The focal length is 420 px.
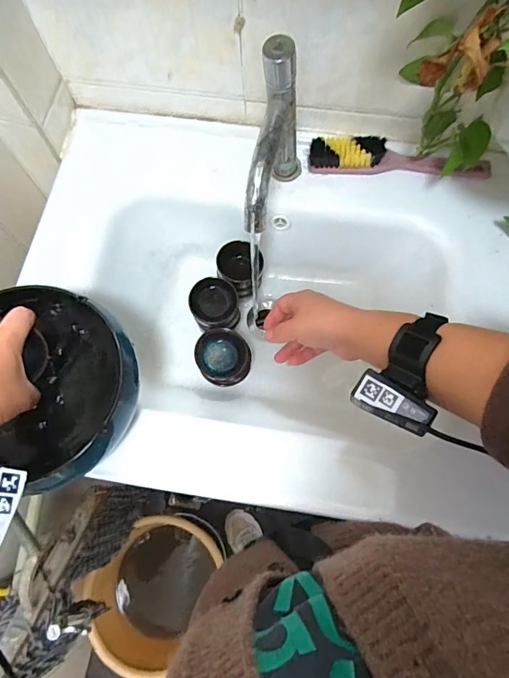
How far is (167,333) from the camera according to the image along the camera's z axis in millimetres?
609

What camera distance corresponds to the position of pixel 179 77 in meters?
0.524

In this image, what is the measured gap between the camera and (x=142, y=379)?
0.572m

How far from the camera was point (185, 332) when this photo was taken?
62.4 centimetres

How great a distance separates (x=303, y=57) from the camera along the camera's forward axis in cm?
47.0

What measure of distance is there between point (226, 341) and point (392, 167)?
0.304 m

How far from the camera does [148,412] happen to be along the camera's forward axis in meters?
0.463

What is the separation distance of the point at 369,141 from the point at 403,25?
0.121 meters

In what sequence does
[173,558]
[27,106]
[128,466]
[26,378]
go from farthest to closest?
[173,558] → [27,106] → [128,466] → [26,378]

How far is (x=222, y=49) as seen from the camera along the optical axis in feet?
1.570

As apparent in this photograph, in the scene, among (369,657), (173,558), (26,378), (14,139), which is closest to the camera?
(369,657)

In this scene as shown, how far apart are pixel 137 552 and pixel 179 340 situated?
3.516 ft

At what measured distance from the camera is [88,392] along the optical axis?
17.30 inches

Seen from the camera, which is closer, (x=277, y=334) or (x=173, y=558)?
(x=277, y=334)

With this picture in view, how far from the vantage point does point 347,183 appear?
555mm

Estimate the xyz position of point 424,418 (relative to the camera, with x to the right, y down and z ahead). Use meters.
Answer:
(0.143, 0.067, 0.355)

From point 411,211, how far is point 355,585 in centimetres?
45.5

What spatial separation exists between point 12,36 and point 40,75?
5.7 cm

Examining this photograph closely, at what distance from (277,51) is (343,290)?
0.331 m

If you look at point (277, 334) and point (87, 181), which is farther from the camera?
point (87, 181)

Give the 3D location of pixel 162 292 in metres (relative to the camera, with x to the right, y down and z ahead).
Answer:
(-0.132, -0.066, 0.605)

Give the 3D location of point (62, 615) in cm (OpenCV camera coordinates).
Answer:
(-30.3, 43.5, 66.7)

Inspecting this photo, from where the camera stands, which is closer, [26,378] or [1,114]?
[26,378]
